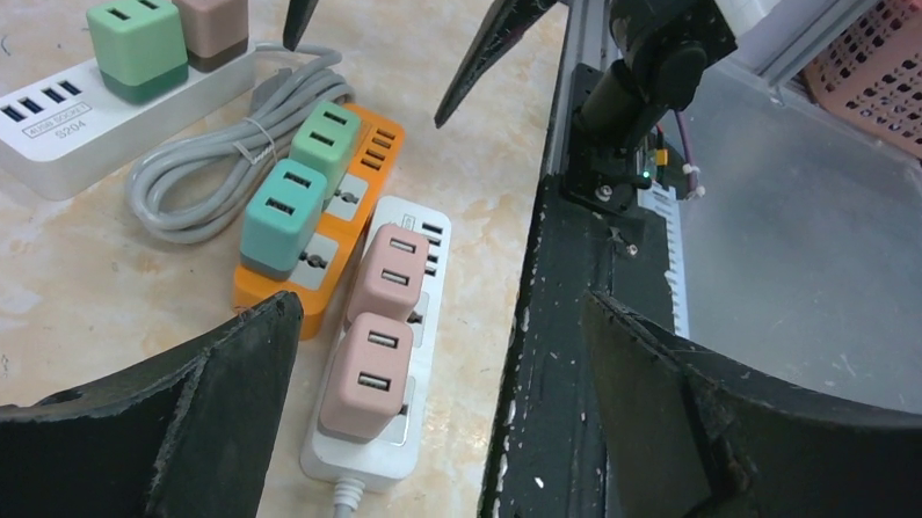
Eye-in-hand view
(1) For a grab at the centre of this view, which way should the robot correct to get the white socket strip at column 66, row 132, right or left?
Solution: left
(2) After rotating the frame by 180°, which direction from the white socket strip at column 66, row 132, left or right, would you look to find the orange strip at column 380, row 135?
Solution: left
